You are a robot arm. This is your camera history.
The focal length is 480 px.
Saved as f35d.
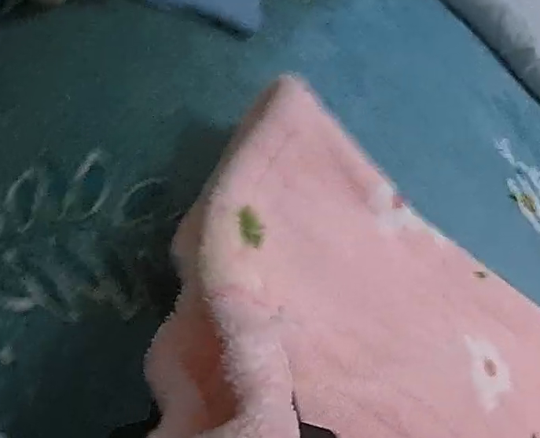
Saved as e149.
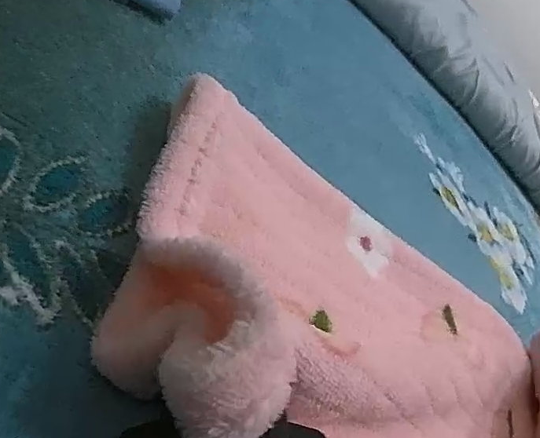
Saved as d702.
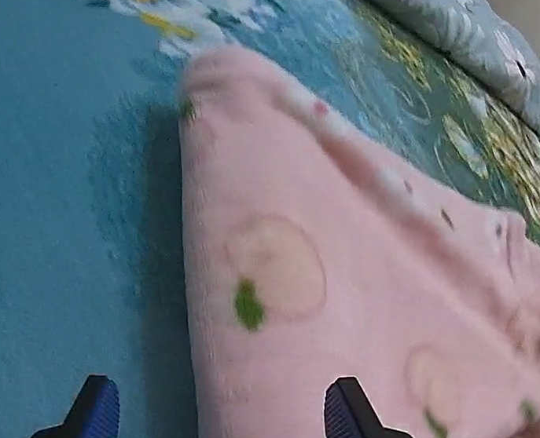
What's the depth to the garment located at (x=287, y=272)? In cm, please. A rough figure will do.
18
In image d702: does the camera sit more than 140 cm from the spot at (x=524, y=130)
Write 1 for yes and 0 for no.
0
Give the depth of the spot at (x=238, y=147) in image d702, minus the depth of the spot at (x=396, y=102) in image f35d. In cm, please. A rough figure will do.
-10
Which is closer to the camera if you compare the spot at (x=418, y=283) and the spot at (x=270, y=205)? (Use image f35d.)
spot at (x=270, y=205)
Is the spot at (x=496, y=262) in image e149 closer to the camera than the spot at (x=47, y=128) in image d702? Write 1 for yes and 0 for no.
0
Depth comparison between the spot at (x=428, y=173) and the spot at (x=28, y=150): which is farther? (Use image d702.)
spot at (x=428, y=173)
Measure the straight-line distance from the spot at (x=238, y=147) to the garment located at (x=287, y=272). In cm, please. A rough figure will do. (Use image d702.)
6
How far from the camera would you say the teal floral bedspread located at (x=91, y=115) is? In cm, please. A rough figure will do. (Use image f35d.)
17
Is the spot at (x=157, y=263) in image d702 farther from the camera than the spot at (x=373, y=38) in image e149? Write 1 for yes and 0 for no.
0
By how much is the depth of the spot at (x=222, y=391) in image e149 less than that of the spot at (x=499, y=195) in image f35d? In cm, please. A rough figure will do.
25
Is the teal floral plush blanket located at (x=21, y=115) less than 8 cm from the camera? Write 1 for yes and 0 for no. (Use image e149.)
0
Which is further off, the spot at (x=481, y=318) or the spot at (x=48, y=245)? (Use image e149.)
spot at (x=481, y=318)
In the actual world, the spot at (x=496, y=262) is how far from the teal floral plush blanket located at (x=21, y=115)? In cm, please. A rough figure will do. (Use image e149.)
40
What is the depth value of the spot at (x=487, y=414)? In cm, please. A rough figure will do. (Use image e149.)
24
